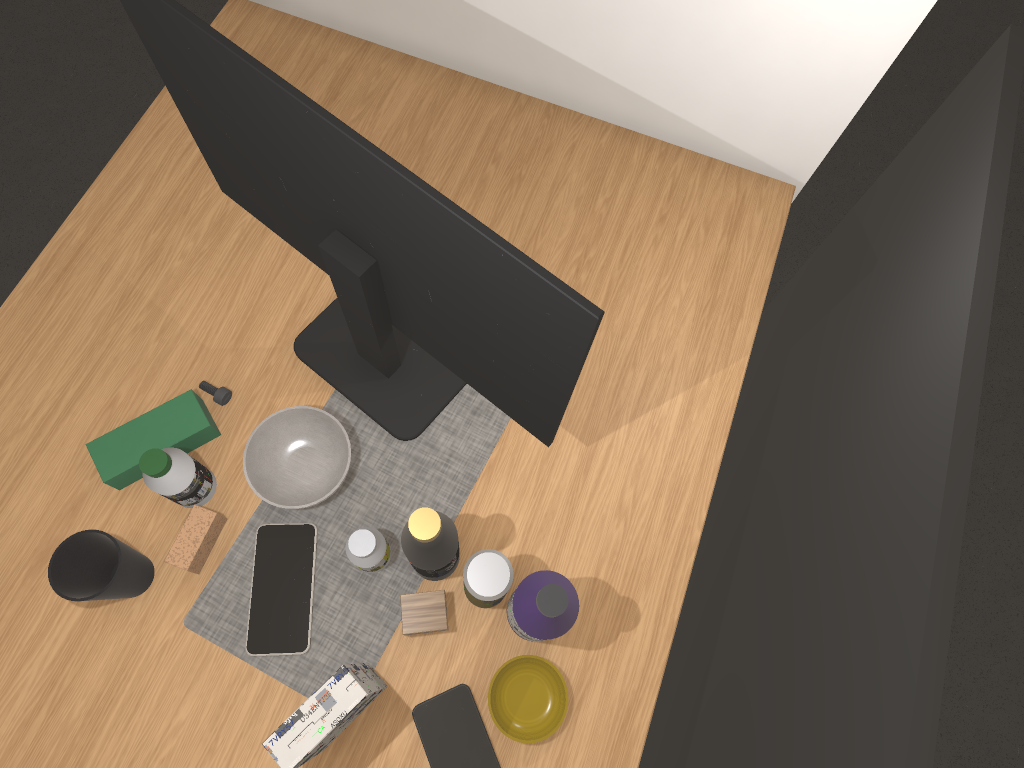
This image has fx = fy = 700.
Looking through the camera, the point at (732, 585) is about 1026 mm away.
The phone at (282, 590) appears at a camera distance of 830 mm.
The camera sees the point at (253, 480) at a depth of 844 mm.
The segment joining the phone at (282, 590) and the bottle at (368, 550) has a length of 145 mm.
Relative to the camera, the bottle at (368, 550) sits at a depth of 768 mm.
Relative to the camera, the box at (196, 539) sits at a depth of 814 mm.
The distance of the point at (121, 449) from the box at (196, 539) is about 149 mm.
The 3D distance between the point at (1019, 41) and the bolt at (217, 393) comes to 1039 mm.
